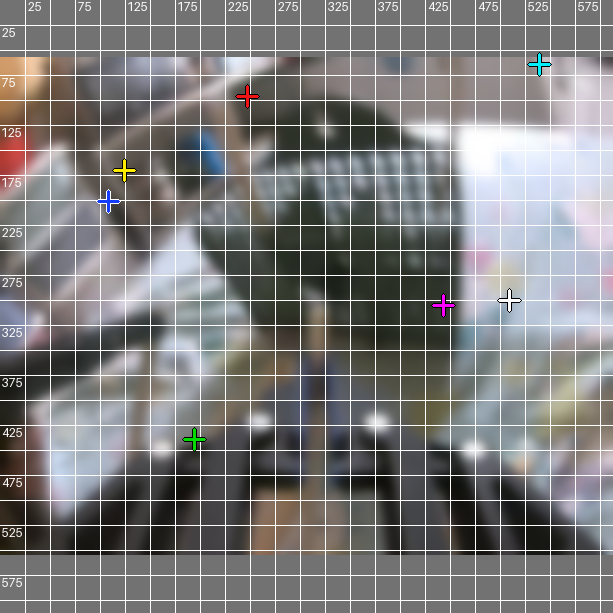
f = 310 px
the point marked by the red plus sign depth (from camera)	1.532 m.
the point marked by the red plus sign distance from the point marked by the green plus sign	1.892 m.
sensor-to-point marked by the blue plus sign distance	0.800 m.
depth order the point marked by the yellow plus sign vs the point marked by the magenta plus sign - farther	The point marked by the yellow plus sign.
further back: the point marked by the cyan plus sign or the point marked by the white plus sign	The point marked by the cyan plus sign.
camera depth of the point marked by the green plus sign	0.229 m.
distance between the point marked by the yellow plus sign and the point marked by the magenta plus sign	1.377 m.
